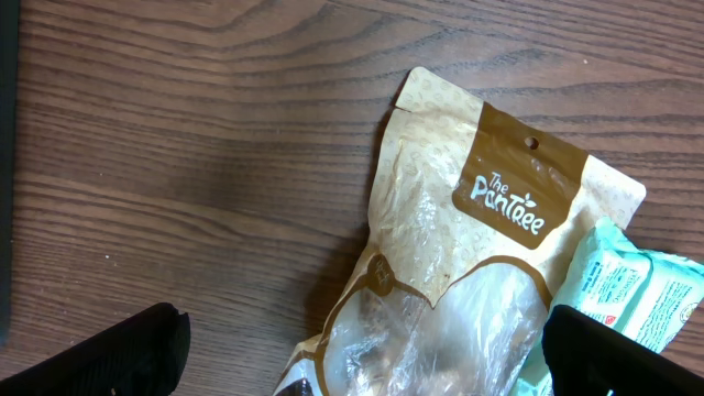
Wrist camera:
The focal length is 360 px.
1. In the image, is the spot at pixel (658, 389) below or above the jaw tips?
below
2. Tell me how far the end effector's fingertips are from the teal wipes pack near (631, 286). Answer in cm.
16.7 cm
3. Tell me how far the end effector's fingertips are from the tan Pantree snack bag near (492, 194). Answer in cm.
11.9 cm
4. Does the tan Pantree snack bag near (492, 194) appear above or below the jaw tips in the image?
above
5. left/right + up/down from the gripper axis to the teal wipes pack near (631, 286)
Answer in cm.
14.3 cm to the right / 4.7 cm down
